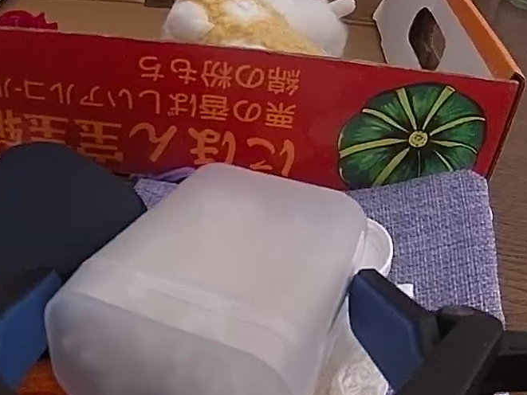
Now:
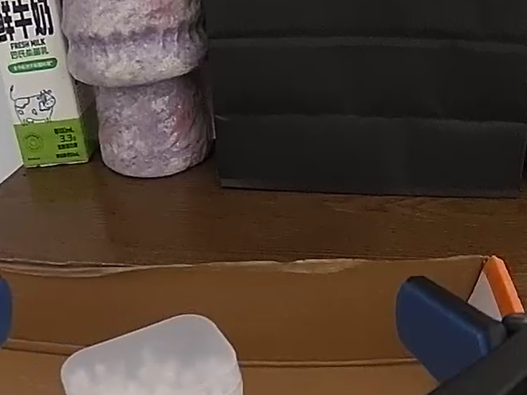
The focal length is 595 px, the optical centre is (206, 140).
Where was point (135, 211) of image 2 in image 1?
out of view
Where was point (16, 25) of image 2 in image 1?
out of view
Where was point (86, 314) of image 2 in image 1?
out of view
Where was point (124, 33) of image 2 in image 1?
out of view
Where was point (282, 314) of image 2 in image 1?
out of view
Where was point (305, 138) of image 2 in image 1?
out of view
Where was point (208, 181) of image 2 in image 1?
out of view
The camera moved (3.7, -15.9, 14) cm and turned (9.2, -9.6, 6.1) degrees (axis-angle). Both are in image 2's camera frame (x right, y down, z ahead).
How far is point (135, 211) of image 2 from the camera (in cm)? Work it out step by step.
Same point in image 1: out of view, so can't triangulate
Depth by eye ≈ 50.4 cm
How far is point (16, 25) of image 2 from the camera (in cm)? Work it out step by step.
Same point in image 1: out of view, so can't triangulate
Depth by eye ≈ 54.4 cm
